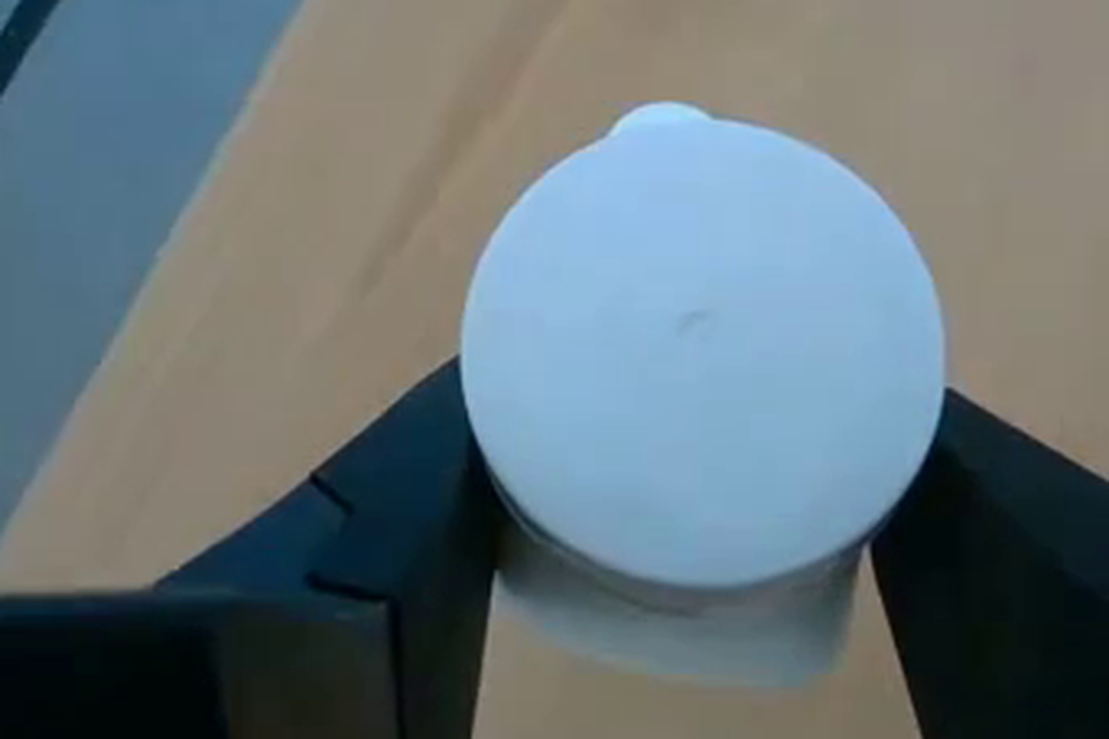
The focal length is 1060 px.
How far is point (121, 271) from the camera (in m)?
1.443
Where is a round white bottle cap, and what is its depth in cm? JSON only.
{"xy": [700, 304], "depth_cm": 8.5}
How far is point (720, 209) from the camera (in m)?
0.088
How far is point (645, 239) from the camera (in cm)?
8.7
